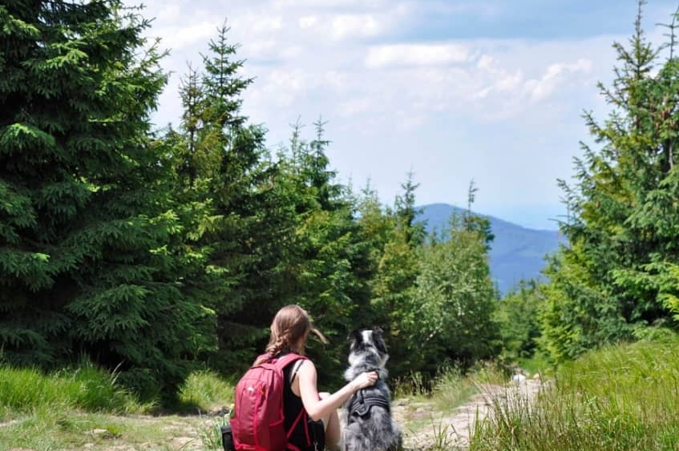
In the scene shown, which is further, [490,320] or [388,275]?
[490,320]

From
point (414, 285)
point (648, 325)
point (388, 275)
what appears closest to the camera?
point (648, 325)

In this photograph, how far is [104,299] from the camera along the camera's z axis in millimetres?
10762

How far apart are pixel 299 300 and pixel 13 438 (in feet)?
54.1

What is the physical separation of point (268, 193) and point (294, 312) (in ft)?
47.3

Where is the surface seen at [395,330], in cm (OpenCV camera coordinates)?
(246, 461, 3260)

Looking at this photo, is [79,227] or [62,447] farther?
[79,227]

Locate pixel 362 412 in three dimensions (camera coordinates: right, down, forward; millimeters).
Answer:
(204, 1653, 6551)

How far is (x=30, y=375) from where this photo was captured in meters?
8.66

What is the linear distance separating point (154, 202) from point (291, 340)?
6067mm

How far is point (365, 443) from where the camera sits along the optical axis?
255 inches

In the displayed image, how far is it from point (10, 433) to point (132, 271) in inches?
184

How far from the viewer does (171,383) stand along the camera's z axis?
41.7 ft

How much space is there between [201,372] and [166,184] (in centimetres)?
474

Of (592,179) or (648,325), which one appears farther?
(592,179)

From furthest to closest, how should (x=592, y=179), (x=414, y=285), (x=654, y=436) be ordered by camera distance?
(x=414, y=285) → (x=592, y=179) → (x=654, y=436)

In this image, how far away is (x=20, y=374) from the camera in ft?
28.1

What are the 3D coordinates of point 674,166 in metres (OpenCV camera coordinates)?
(7.96, -1.41, 17.82)

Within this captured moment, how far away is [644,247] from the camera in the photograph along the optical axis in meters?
18.5

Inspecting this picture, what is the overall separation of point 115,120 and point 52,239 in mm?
2225

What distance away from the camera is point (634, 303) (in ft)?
60.9

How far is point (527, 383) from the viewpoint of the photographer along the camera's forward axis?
14325mm

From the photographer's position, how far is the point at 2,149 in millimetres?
10487
